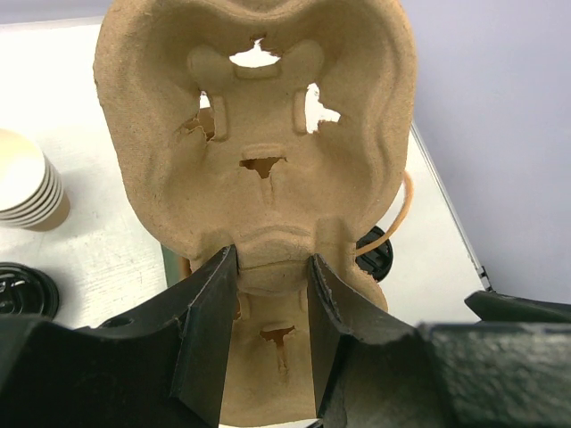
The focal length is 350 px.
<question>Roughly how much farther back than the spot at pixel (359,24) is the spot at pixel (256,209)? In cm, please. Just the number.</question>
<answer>4.6</answer>
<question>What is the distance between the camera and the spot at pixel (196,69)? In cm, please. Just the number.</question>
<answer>13.4</answer>
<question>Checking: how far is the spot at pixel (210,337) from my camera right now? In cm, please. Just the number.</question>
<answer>9.6</answer>
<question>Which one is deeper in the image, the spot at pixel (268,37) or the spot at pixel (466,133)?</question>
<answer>spot at pixel (466,133)</answer>
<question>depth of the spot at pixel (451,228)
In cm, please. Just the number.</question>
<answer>67.7</answer>
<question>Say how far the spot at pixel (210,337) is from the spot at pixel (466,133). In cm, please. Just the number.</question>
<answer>70.8</answer>
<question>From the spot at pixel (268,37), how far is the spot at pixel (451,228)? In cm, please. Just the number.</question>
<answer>65.6</answer>
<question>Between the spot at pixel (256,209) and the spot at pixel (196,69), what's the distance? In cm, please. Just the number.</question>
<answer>6.2</answer>
